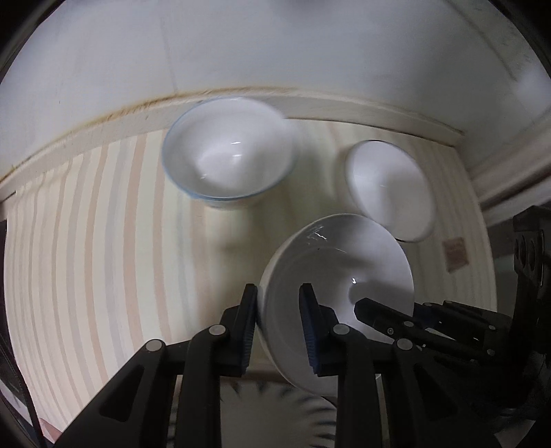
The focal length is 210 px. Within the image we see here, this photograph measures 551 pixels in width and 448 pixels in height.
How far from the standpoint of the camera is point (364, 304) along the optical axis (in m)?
0.137

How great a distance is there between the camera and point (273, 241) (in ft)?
0.725

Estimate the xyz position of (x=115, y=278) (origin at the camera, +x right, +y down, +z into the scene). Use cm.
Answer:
(-18.3, 5.0, 18.3)

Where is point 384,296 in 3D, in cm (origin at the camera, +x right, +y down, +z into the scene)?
(8.0, 4.7, 14.0)

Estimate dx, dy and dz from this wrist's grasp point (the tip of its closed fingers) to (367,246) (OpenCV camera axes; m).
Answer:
(0.068, -0.026, 0.021)

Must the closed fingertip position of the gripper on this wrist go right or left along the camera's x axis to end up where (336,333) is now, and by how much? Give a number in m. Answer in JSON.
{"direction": "right", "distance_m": 0.023}

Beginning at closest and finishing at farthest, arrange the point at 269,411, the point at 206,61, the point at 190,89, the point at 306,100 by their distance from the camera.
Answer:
the point at 269,411 → the point at 206,61 → the point at 190,89 → the point at 306,100

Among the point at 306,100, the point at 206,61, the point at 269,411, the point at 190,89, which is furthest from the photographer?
the point at 306,100

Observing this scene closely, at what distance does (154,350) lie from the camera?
6.2 cm

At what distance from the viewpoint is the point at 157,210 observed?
21.0cm

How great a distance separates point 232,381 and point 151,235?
0.173 metres

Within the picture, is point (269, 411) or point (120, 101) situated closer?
point (269, 411)

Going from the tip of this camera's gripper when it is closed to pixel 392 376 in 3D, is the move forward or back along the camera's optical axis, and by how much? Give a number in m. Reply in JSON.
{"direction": "back", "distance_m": 0.073}

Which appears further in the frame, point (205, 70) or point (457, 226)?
point (457, 226)

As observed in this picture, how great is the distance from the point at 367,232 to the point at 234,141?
7.26 inches

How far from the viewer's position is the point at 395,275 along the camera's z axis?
0.139 meters

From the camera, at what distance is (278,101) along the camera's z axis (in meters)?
0.255

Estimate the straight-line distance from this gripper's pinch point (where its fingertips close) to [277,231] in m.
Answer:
0.101

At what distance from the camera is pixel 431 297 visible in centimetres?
23.2

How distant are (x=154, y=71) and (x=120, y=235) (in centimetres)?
20.7

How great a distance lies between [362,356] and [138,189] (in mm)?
267

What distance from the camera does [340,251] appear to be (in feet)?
0.513

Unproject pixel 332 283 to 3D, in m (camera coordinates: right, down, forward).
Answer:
(0.042, 0.038, 0.158)

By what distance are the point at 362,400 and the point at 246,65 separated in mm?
310

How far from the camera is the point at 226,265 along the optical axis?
20.8 centimetres

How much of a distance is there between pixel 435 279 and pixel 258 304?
0.902 ft

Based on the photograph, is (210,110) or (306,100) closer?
(210,110)
